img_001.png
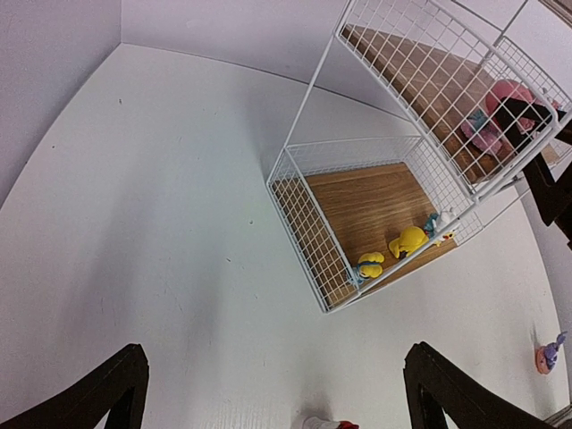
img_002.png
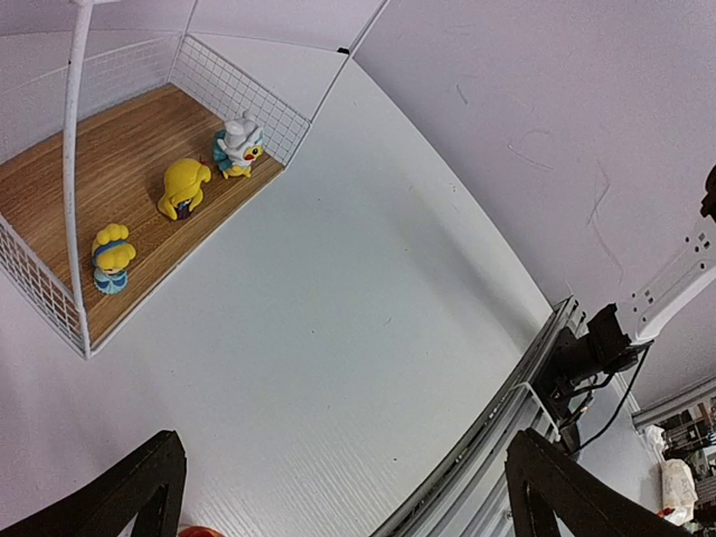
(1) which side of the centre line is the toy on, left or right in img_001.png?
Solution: Right.
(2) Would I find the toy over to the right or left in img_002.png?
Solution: Left.
